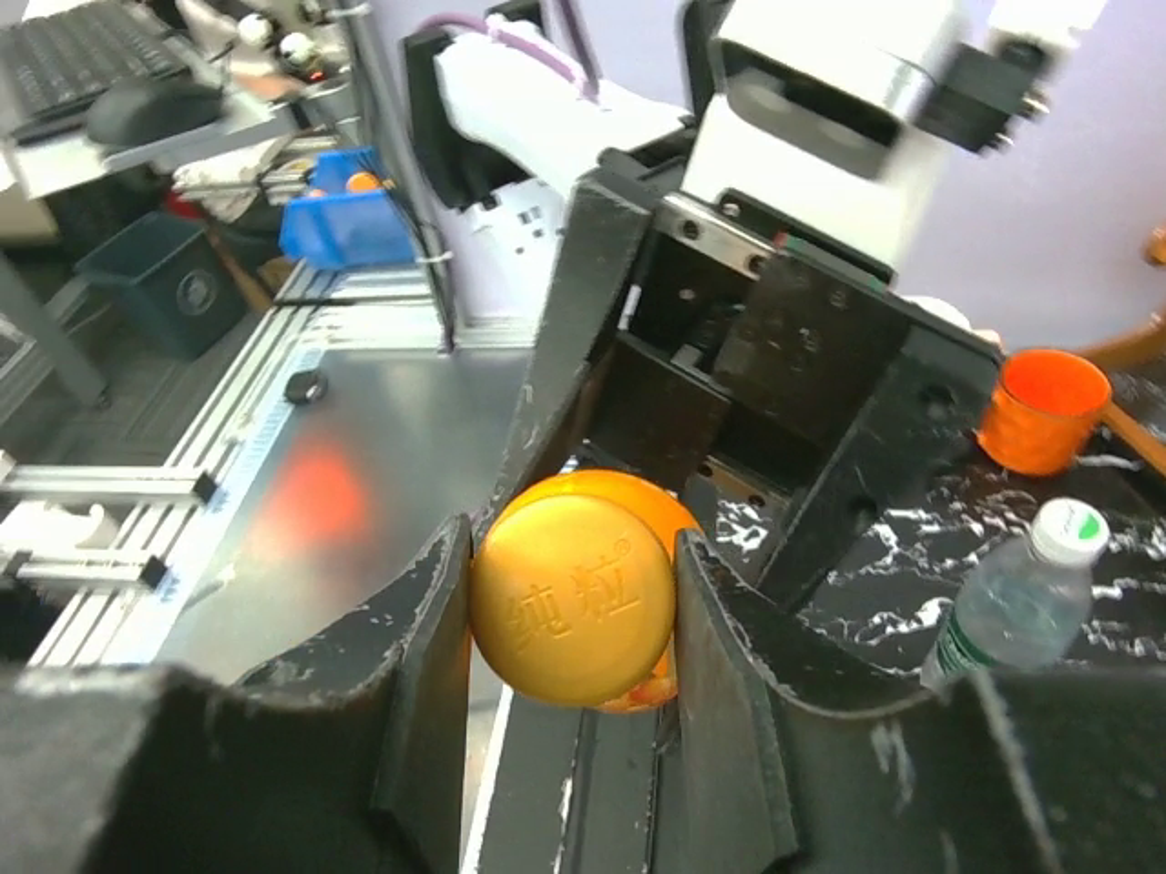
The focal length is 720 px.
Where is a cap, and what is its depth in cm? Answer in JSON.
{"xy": [1070, 532], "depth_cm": 36.6}
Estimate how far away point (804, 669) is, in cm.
7.4
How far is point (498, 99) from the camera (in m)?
0.40
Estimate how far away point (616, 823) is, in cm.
50.9
